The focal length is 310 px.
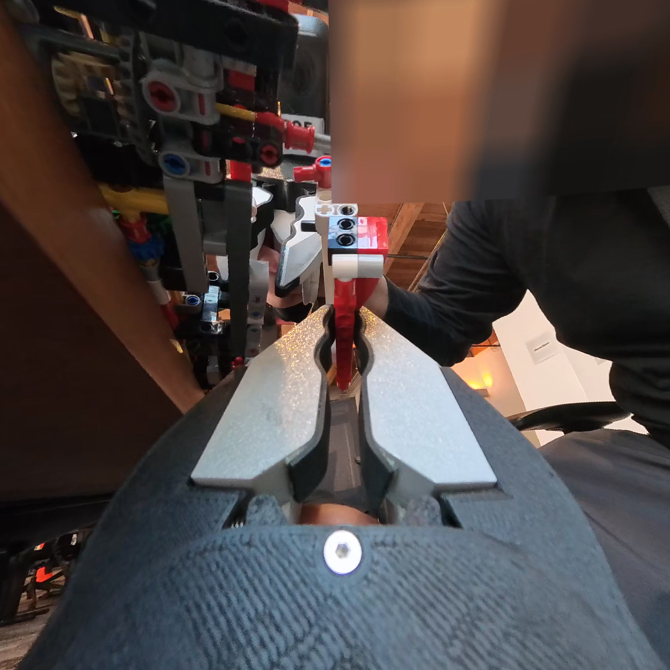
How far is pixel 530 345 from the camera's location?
8.722 feet

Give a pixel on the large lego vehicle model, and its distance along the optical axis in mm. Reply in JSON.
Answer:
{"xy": [200, 100], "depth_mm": 71}

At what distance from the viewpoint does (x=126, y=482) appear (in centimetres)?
6.5

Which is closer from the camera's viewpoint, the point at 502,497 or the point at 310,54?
the point at 502,497

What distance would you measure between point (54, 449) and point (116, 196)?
0.17 metres

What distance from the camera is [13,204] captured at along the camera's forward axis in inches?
2.13

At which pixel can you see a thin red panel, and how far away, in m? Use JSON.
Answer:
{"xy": [343, 347], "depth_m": 0.130}

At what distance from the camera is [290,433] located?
0.07 m

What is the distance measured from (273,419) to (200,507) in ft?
0.08

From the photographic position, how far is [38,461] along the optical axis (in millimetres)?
196

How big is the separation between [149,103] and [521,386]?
3.21 metres

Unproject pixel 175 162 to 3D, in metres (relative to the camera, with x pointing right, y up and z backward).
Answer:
(-0.041, 0.045, -0.083)

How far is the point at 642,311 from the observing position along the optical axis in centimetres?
23.0

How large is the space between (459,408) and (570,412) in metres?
0.47

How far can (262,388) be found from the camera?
88 millimetres

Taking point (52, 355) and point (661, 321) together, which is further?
point (661, 321)

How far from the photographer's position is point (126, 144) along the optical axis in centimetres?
8.1

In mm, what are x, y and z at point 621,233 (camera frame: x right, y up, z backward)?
(218, 76, -228)
